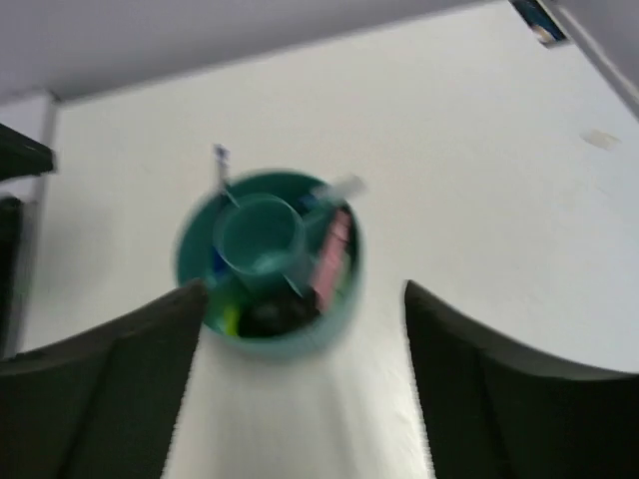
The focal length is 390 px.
Not the pixel distance, the real one: how far is the spot at column 282, row 27 from the spot at column 63, row 233?
15.8 inches
The spot at column 282, row 27 vs the spot at column 219, row 199: how much deeper into the scene is the first?
8.9 inches
Which is further into the scene, the spot at column 47, row 294 or the spot at column 475, row 54?
The spot at column 475, row 54
How far does the camera sit from the spot at column 63, row 233?
17.8 inches
